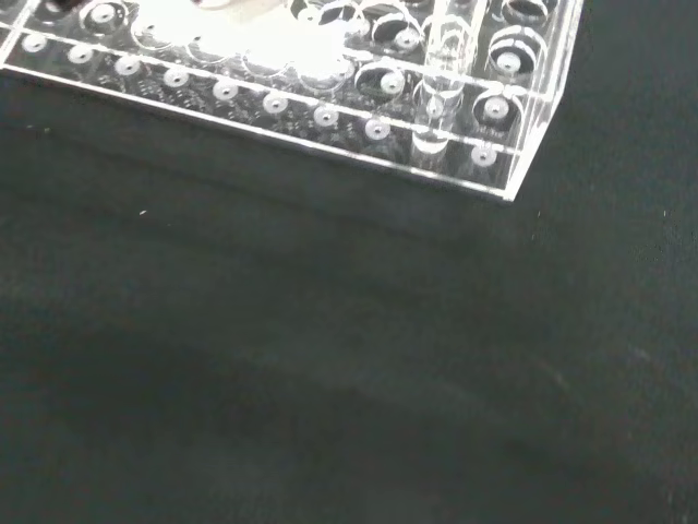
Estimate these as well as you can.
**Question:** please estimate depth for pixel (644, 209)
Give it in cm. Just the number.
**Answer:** 28.9

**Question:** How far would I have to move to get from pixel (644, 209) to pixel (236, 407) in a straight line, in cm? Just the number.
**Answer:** 19.0

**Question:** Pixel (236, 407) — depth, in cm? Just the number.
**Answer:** 25.7

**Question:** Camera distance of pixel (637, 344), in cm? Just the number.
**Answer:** 26.7

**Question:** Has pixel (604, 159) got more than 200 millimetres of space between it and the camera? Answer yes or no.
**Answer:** Yes

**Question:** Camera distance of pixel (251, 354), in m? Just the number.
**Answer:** 0.265

